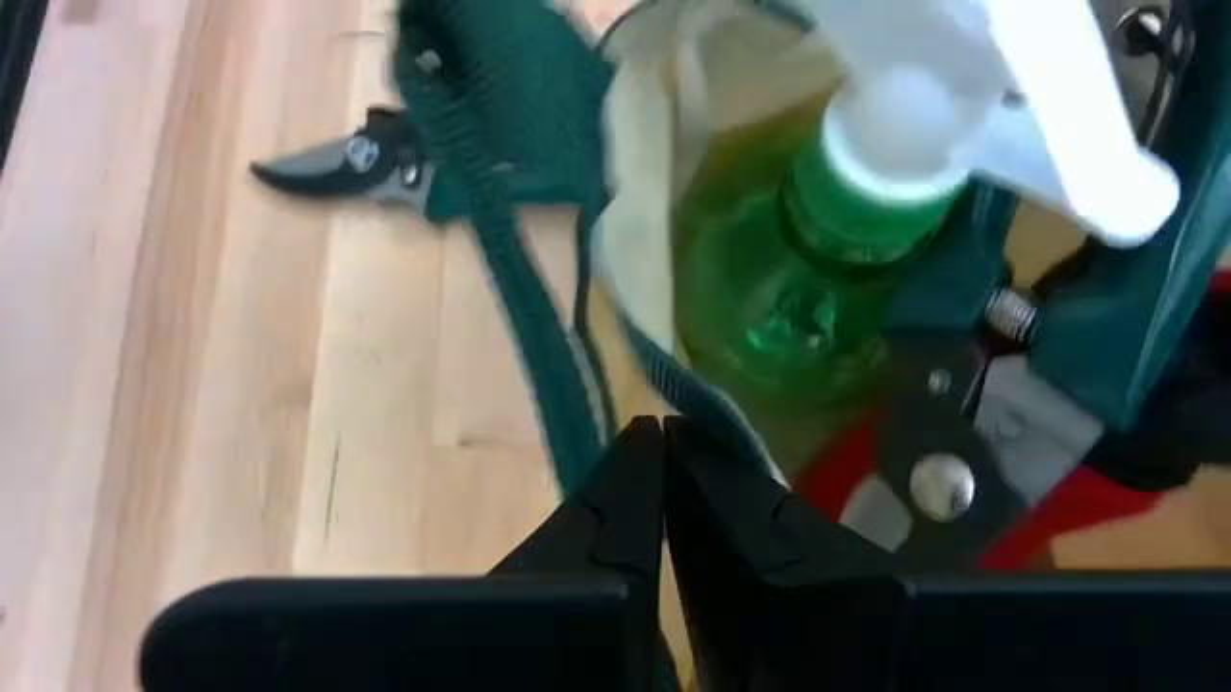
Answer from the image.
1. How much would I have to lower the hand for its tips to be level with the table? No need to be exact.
0.12 m.
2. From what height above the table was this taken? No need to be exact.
0.23 m.
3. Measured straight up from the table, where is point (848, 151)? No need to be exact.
0.13 m.
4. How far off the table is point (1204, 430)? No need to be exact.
0.12 m.
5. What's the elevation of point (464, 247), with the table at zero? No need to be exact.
0.00 m.
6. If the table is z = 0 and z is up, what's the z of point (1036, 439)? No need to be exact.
0.11 m.
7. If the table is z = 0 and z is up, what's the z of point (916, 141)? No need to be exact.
0.14 m.
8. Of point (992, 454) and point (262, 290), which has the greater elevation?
Point (992, 454).
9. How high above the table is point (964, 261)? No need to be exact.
0.11 m.
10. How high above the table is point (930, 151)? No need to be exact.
0.14 m.
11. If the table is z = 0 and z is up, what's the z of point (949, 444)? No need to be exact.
0.11 m.
